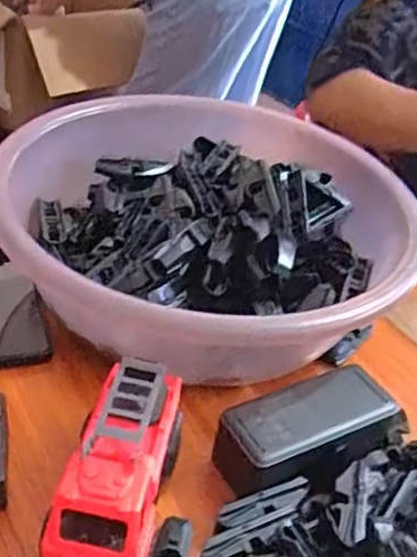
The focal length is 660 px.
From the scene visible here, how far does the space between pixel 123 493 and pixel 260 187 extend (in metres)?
0.321

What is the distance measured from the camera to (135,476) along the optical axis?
36.7 centimetres

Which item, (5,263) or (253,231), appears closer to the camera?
(253,231)

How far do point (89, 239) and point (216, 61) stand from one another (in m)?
0.859

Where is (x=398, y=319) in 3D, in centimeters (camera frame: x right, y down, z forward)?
(18.3, 4.0, 64.1)

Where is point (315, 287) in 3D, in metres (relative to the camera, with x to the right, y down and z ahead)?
(0.089, 0.008, 0.554)

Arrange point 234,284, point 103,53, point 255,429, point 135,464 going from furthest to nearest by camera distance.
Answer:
point 103,53 > point 234,284 > point 255,429 > point 135,464

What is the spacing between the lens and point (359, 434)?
0.467 metres

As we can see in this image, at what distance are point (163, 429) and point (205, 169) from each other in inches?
11.91

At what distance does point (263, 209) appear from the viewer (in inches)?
22.32

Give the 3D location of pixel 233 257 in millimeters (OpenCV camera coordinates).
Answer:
(20, -17, 523)

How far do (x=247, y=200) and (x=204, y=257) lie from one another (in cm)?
8.8

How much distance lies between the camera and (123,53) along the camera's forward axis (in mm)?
1465

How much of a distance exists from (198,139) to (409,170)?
43.5 cm

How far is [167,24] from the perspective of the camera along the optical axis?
1.328 metres

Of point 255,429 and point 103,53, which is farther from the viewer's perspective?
point 103,53

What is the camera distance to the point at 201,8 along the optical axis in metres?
1.293

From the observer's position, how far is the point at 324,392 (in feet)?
1.579

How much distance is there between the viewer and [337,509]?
1.361 ft

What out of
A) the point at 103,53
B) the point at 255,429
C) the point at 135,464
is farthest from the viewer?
the point at 103,53

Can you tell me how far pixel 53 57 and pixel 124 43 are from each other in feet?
0.518

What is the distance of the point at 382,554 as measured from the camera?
1.280 ft

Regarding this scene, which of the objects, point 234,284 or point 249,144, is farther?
point 249,144
